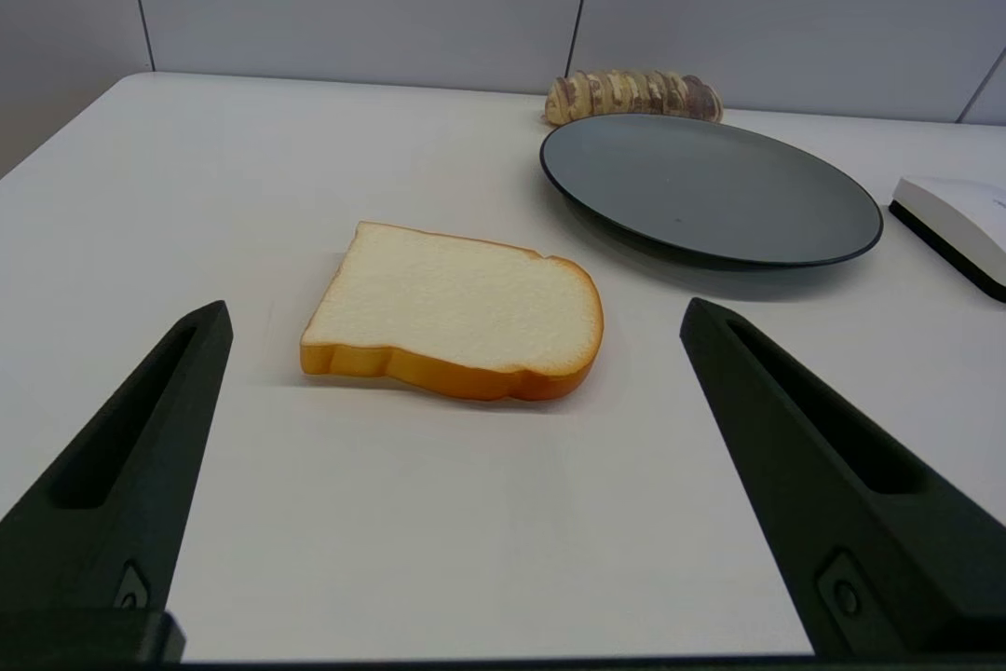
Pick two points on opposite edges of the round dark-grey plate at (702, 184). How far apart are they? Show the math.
True span: about 22.3 cm
Opposite edges: (541, 148), (880, 233)
Span in the image = sqrt((880 - 541)^2 + (233 - 148)^2) = 349 px
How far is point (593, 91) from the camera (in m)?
0.512
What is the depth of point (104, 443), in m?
0.083
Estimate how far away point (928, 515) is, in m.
0.071
